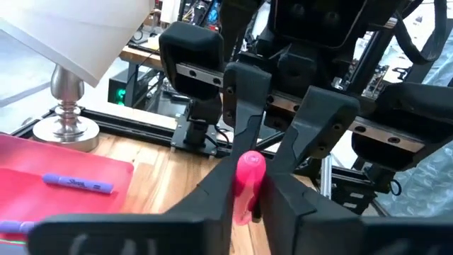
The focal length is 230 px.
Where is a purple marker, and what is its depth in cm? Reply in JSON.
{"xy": [76, 185], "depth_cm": 41.5}
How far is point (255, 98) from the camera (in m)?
0.14
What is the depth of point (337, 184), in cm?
70.2
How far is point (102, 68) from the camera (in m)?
0.40
